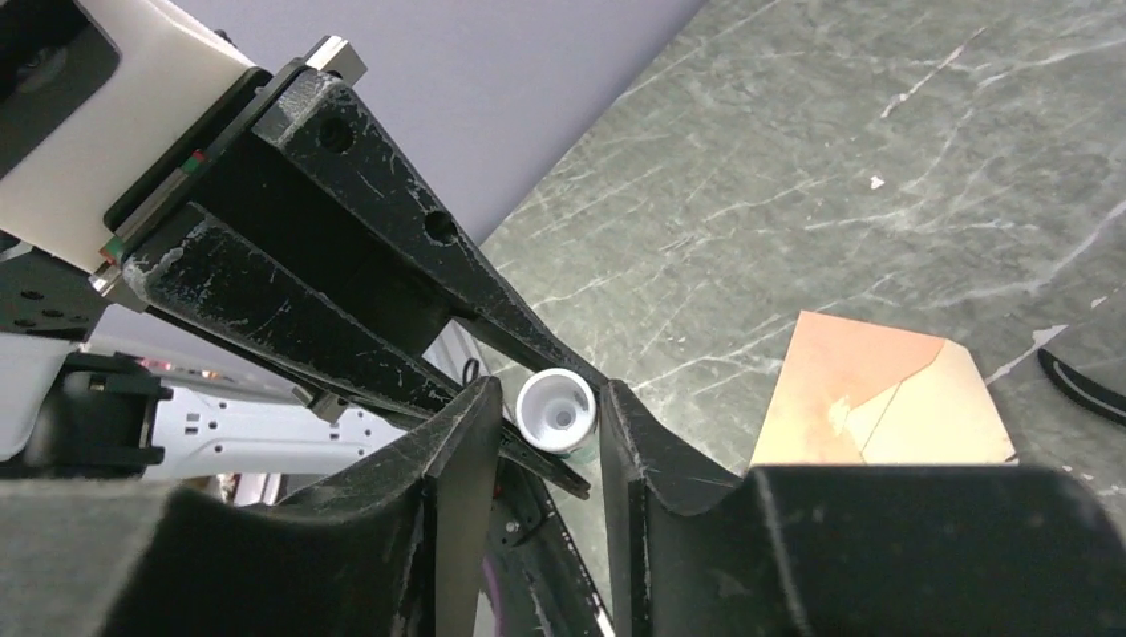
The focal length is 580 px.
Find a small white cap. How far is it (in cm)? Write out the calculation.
Position in the image: (557, 397)
Edges: (526, 440), (585, 382)
Size in the image = √((585 − 526)² + (440 − 382)²) = 83 px
True size ≈ 2.1 cm
Distance from the camera = focal length × true size / size in the image = 580 × 2.1 / 83 = 14.7 cm
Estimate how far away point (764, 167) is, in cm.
57.4
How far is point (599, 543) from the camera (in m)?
0.559
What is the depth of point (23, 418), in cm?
32.6
